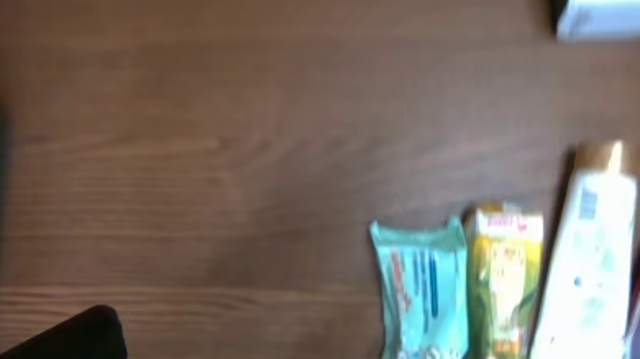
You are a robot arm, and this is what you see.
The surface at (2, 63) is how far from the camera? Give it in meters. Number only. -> 0.493
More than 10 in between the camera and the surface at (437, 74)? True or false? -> true
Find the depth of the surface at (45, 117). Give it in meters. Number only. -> 0.483
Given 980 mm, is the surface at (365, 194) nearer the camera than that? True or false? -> true
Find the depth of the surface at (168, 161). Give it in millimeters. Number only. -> 465
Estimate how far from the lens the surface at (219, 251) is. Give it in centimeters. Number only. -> 45.2
